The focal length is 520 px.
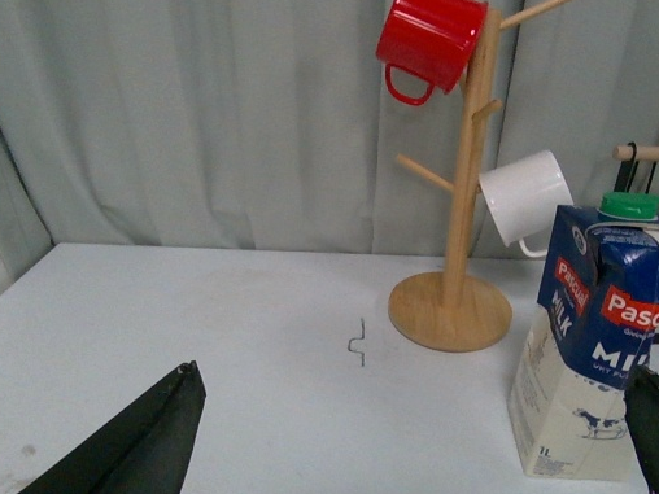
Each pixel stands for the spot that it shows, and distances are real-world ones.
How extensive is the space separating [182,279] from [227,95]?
0.696 feet

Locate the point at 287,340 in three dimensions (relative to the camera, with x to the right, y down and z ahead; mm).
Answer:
(-40, 91, 502)

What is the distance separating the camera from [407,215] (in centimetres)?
58.5

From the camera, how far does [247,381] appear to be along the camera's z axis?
455 mm

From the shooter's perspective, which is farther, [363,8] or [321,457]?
[363,8]

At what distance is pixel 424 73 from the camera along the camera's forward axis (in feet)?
1.30

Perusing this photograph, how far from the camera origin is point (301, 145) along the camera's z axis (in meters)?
0.55

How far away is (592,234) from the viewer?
0.895 feet

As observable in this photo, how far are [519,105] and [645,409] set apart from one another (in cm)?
46.0

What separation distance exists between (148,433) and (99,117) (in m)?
0.56

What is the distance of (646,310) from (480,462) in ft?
0.60

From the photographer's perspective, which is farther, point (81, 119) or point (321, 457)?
point (81, 119)

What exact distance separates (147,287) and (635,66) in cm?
55.2

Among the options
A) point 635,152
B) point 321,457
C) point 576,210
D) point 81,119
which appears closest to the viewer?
point 576,210

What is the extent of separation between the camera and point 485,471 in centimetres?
36.9

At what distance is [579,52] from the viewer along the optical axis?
466mm

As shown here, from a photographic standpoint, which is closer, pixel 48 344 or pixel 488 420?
pixel 488 420

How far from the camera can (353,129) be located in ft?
1.75

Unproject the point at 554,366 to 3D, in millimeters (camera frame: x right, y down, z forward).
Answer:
(143, 76, 320)

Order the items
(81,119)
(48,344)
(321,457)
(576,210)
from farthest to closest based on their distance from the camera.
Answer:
1. (81,119)
2. (48,344)
3. (321,457)
4. (576,210)

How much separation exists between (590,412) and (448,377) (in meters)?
0.16

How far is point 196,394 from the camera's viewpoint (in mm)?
99

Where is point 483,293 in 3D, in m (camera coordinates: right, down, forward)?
(0.163, 0.049, 0.539)
